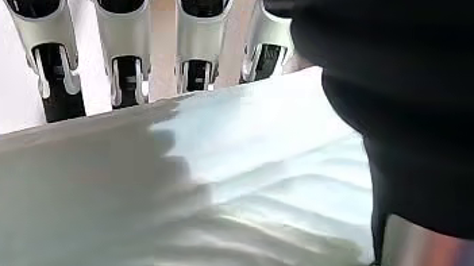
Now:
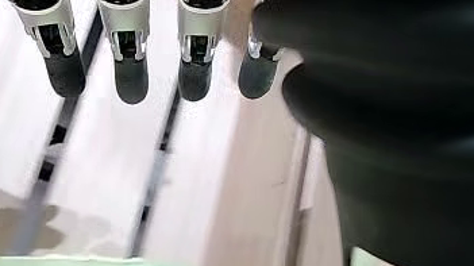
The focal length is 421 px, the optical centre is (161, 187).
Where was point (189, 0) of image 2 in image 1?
on the gripper
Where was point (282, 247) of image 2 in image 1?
hidden
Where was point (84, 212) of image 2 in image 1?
out of view
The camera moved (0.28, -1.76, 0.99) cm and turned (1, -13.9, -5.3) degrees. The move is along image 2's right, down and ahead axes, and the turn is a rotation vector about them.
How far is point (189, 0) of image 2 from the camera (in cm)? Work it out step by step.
Match in image 1: it moves with the camera, so can't triangulate
Depth ≈ 13.5 cm
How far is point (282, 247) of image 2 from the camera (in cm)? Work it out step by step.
Match in image 1: hidden, so can't triangulate
Depth ≈ 26.7 cm
